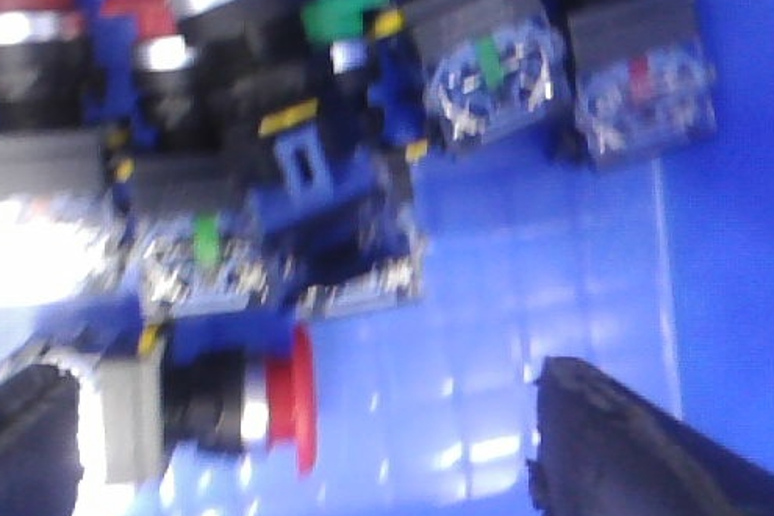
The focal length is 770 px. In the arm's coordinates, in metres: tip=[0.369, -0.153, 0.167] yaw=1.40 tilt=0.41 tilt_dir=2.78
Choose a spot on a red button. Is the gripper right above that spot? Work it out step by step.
Red button: at (230, 402)
Where the gripper would land: (265, 388)
Error right in the picture ≈ -0.009 m
Error up in the picture ≈ -0.004 m
Picture right, in the arm's axes = (cos(yaw), sin(yaw)) = (cos(1.40), sin(1.40)) = (0.170, 0.985)
Picture up, in the arm's axes = (-sin(yaw), cos(yaw)) = (-0.985, 0.170)
Move = error right * picture right + error up * picture up = -0.009 * (0.170, 0.985) + (-0.004) * (-0.985, 0.170) = (0.002, -0.010) m
Target = tip + move = (0.369, -0.153) + (0.002, -0.010) = (0.371, -0.163) m
Length of the move = sqrt(0.002^2 + (-0.010)^2) = 0.010 m
Lined up (within 0.02 m)? 0.010 < 0.02, so yes
